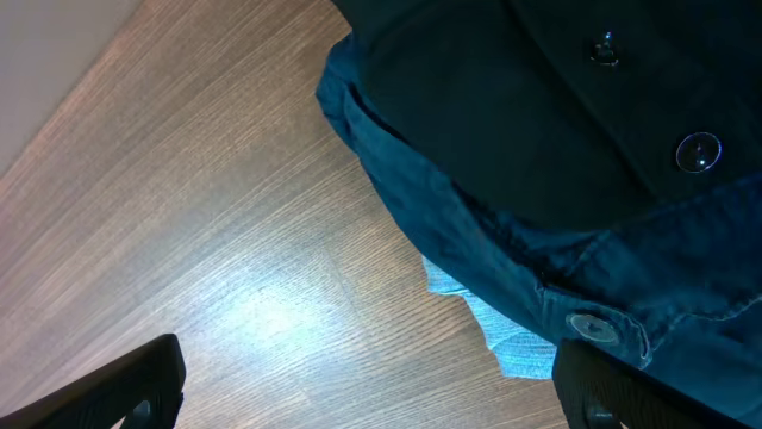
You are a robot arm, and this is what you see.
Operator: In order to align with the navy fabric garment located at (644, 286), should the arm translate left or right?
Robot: right
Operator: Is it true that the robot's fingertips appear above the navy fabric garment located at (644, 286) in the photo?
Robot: no
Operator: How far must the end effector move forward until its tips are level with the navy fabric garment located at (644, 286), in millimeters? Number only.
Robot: 35
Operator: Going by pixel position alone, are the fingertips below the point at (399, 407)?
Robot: no
